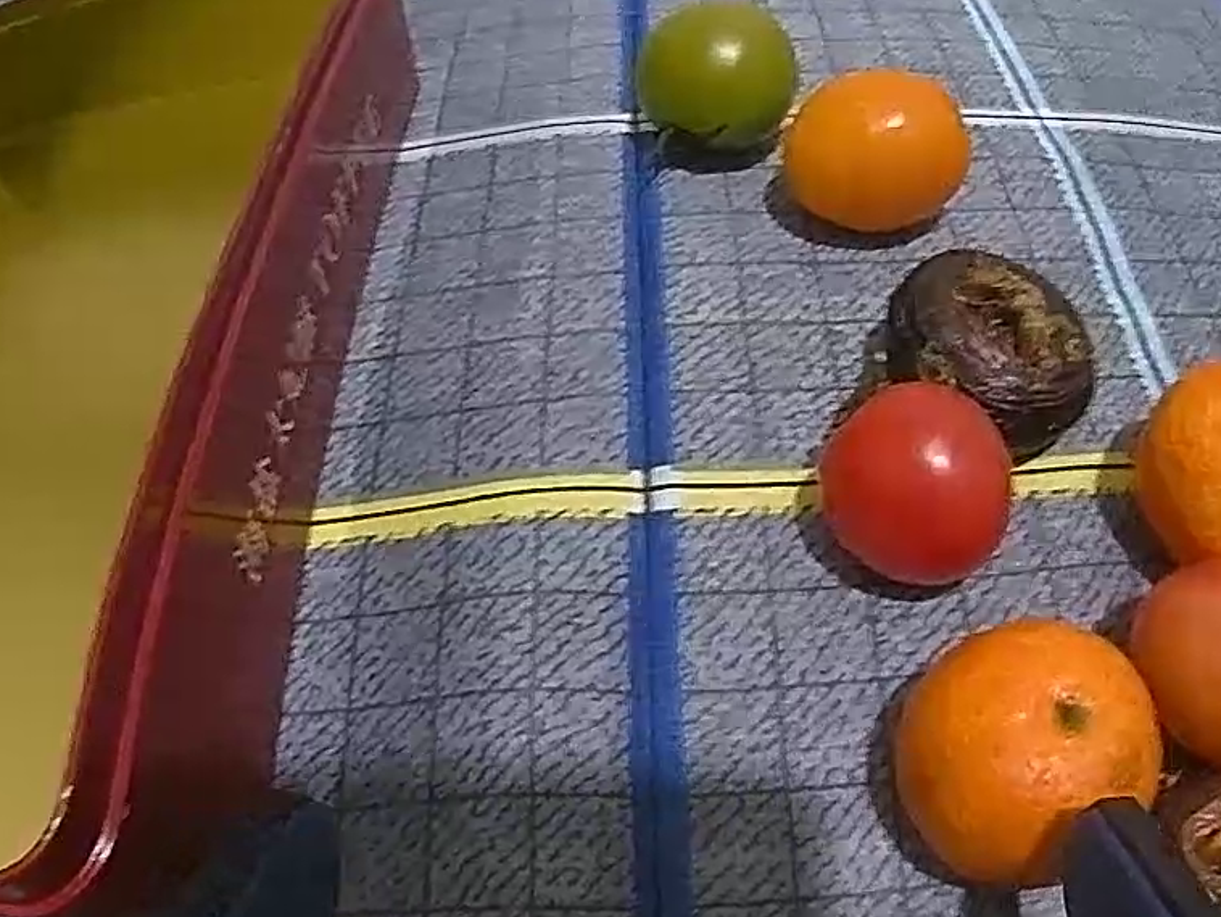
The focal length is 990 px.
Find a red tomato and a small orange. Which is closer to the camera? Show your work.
Red tomato: at (914, 466), depth ≈ 14.3 cm
Small orange: at (1030, 721), depth ≈ 12.1 cm
Compare the depths: 12.1 < 14.3
Answer: small orange
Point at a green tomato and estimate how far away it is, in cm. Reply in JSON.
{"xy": [716, 73], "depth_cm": 19.5}
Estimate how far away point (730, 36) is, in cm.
19.5
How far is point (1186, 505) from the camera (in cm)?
14.6
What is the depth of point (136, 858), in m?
0.10
